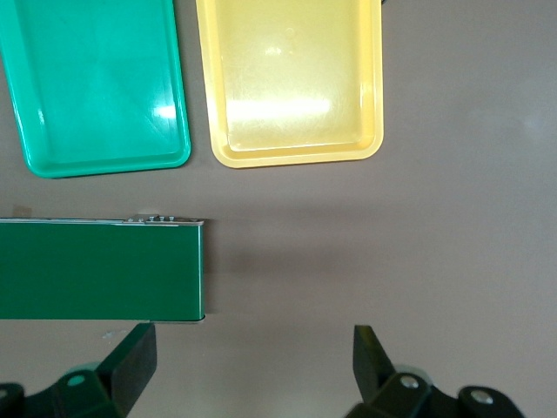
How far off is the spot at (309,127) from the spot at (456,357)? Use centimeters. Number only. 50.0
How far is the spot at (378,118) to the yellow tray seen at (291,79)? Use centimeters. Number only. 14.7
Looking at this photo, what's the depth of the spot at (514,227)? Use centimeters. Number only. 57.9
In this picture, how far from the camera is the yellow tray seen at (291,79)? Use centimeters. Number only. 52.1
